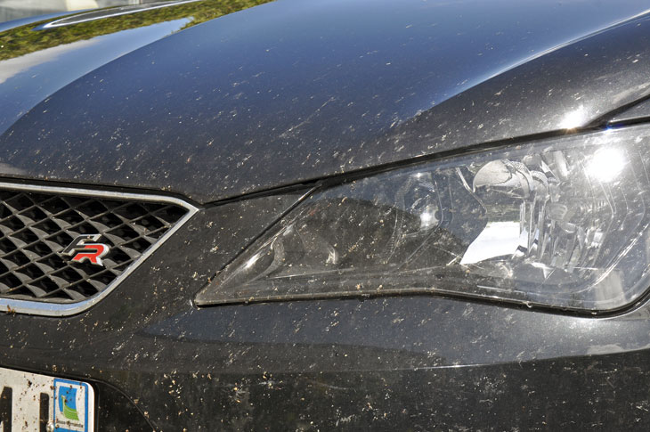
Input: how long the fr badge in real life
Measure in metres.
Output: around 0.06 m
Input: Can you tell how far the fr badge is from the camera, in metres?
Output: around 1.41 m
